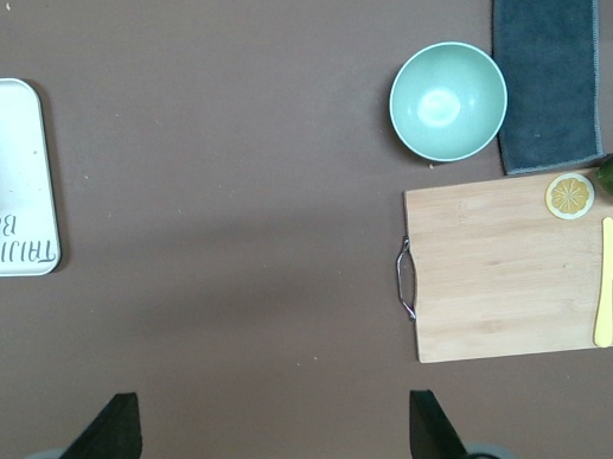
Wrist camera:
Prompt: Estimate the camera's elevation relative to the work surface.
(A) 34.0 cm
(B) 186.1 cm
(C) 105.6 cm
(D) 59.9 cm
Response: D

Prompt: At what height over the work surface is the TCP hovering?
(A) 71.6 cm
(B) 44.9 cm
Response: B

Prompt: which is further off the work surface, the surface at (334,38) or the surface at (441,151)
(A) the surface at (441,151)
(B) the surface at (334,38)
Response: A

